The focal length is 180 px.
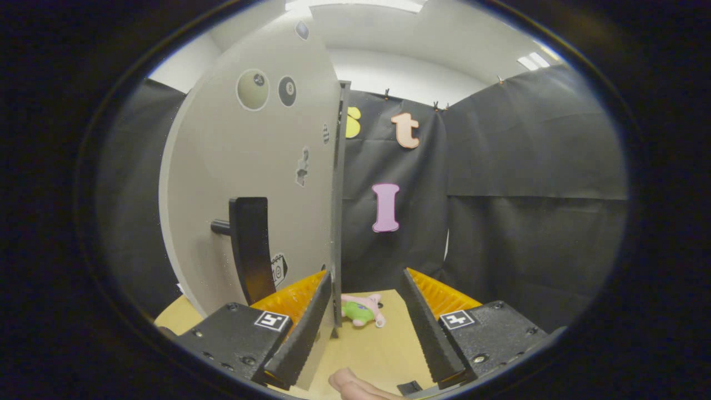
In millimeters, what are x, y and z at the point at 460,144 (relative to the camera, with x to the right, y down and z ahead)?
(586, -383, 880)

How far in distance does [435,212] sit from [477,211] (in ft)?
0.86

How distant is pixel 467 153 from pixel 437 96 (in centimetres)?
65.7

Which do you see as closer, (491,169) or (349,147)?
(491,169)

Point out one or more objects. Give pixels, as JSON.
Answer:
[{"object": "dark handle", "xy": [251, 247]}, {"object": "shoe cabinet door", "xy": [250, 183]}, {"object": "bench", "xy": [366, 347]}]

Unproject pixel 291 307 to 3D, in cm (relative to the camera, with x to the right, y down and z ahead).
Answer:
(-4.4, 7.7, 8.8)

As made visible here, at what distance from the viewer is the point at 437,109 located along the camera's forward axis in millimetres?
1002

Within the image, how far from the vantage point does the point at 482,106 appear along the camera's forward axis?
2.168ft

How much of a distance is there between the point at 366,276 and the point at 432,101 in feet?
4.73

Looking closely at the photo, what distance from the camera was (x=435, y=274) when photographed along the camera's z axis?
38.58 inches

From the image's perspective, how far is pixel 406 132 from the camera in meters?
0.97

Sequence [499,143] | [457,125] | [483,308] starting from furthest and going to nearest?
[457,125] > [499,143] > [483,308]

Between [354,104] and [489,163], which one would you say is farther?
[354,104]

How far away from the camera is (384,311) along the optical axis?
0.65 meters

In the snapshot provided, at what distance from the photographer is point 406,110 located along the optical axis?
97.6cm

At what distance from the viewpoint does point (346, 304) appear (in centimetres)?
55.4

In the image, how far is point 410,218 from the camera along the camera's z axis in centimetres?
97.2

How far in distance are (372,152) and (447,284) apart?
1022mm
